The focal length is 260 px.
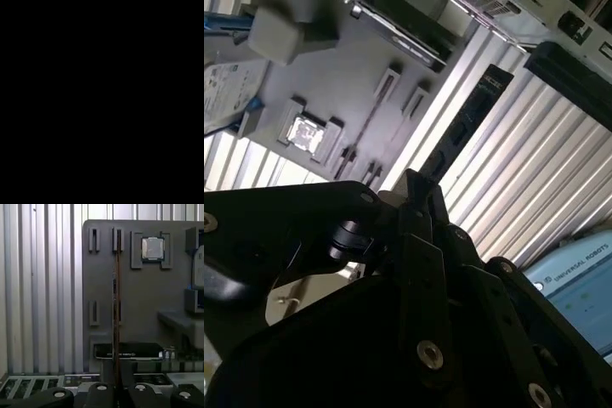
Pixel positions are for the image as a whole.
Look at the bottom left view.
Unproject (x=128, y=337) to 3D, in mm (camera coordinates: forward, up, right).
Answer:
(410, -49, 41)

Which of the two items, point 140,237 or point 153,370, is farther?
point 153,370

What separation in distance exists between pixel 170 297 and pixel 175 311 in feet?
0.081

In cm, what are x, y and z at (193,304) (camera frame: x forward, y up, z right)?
(38.0, 0.2, 13.3)

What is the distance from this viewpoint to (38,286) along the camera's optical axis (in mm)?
395

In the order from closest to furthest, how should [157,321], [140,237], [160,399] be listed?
[160,399]
[140,237]
[157,321]

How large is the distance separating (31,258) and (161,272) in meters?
0.201

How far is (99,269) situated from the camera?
1.290 ft

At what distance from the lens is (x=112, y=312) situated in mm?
403

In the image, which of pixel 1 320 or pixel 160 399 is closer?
pixel 160 399

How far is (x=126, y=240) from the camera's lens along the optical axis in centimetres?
38.8

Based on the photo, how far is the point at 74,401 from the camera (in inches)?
4.31

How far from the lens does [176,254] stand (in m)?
0.400

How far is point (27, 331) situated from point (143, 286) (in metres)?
0.193

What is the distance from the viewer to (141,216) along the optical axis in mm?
396

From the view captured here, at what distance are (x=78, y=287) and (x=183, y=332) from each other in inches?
6.75

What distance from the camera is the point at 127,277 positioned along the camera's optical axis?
15.66 inches
